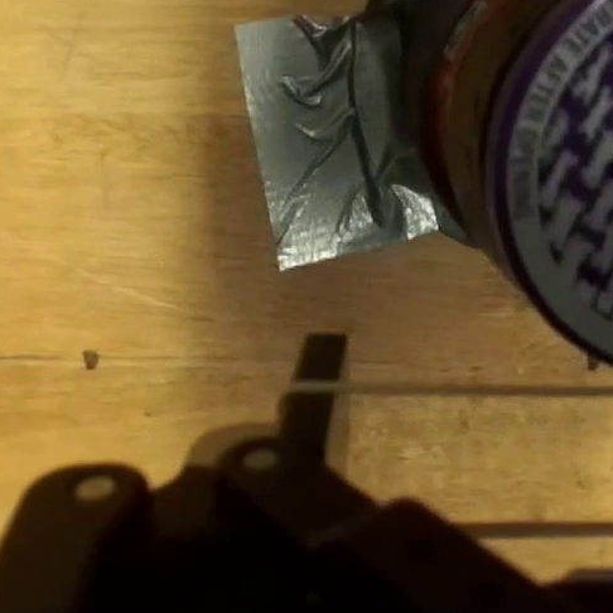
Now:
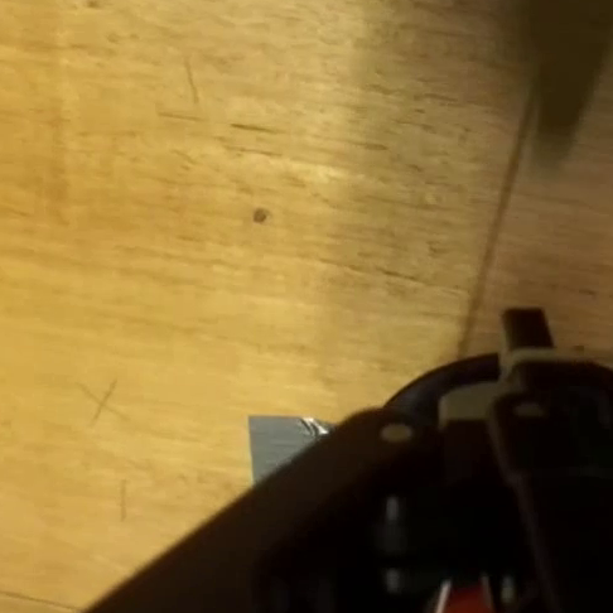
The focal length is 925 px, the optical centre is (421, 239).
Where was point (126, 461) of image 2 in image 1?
[104, 121]
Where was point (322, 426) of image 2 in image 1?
[318, 23]
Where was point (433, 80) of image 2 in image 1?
out of view
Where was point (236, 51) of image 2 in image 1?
out of view
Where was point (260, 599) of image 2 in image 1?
on the gripper
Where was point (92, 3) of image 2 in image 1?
out of view
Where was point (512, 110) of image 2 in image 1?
out of view
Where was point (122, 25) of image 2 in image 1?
out of view
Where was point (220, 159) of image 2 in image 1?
out of view
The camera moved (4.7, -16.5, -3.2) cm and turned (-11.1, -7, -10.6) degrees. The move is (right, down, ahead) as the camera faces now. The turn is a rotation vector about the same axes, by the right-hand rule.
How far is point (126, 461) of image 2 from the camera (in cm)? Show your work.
Same point in image 1: (104, 121)
Lens distortion: small
Corrected for the turn = (104, 121) rotated by (11.1, 7, 10.6) degrees = (257, -108)
Shift in y = -108 - 461 = -569 px
Pixels from centre = -108 - 239 = -347 px
Depth = (focal length * move down - pixels from centre * move ahead) / shift = (925 * (-16.5) - (-347) * (-3.2)) / (-569) = (-15262.5 - 1110.4) / (-569) = -16372.9 / (-569) = 28.8 cm
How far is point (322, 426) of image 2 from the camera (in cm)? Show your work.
Same point in image 1: (318, 23)
Lens distortion: small
Corrected for the turn = (318, 23) rotated by (11.1, 7, 10.6) degrees = (489, -182)
Shift in y = -182 - 426 = -608 px
Pixels from centre = -182 - 239 = -421 px
Depth = (focal length * move down - pixels from centre * move ahead) / shift = (925 * (-16.5) - (-421) * (-3.2)) / (-608) = (-15262.5 - 1347.2) / (-608) = -16609.7 / (-608) = 27.3 cm
